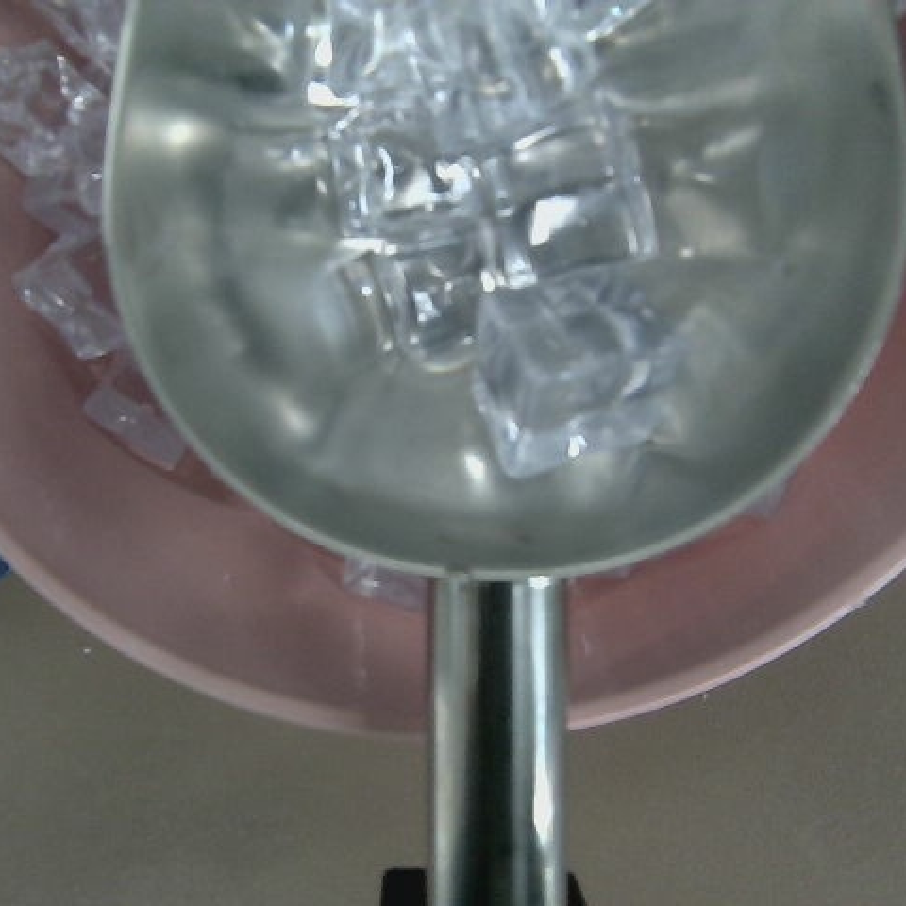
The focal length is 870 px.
teleop here, will the ice at <578, 359> fit between the pads at 1.1 cm open? Write 1 for yes and 0 for no.
=> 0
I'd like the distance from the camera to the ice at <578, 359>. Round it. Use a full sentence.
=> From the lens, the ice at <578, 359> is about 11 cm away.
